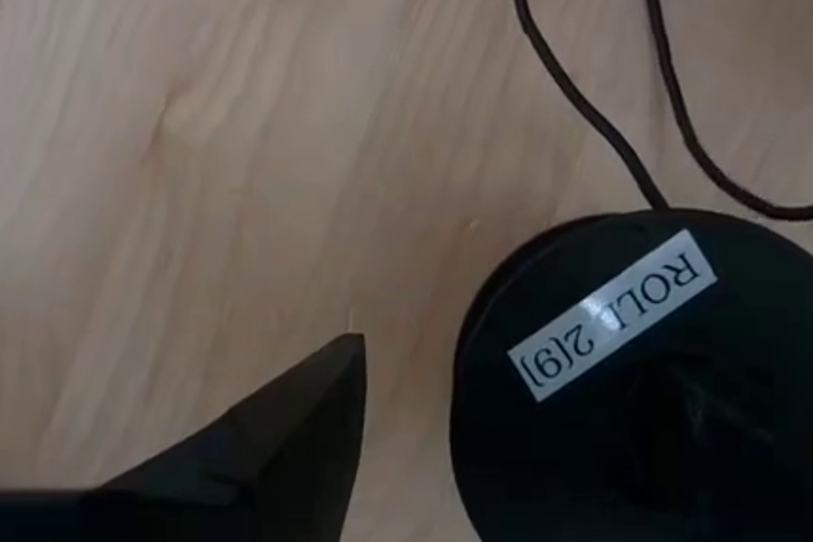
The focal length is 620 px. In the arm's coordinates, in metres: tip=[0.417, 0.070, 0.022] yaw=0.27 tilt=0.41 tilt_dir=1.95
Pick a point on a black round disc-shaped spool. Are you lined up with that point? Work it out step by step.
Black round disc-shaped spool: pixel (666, 385)
Spot straight below the gripper: (500, 367)
Gap right in the image ≈ 0.024 m
Gap up in the image ≈ 0.000 m
Image right, in the arm's axes = (cos(yaw), sin(yaw)) = (cos(0.27), sin(0.27)) = (0.964, 0.267)
Image up, in the arm's axes = (-sin(yaw), cos(yaw)) = (-0.267, 0.964)
Move = gap right · image right + gap up · image up = 0.024 · (0.964, 0.267) + 0.000 · (-0.267, 0.964) = (0.023, 0.006) m
Target = tip + move = (0.417, 0.070) + (0.023, 0.006) = (0.440, 0.076) m
Distance to move = √(0.023² + 0.006²) = 0.024 m
Lined up (within 0.02 m)? 0.024 ≥ 0.02, so no
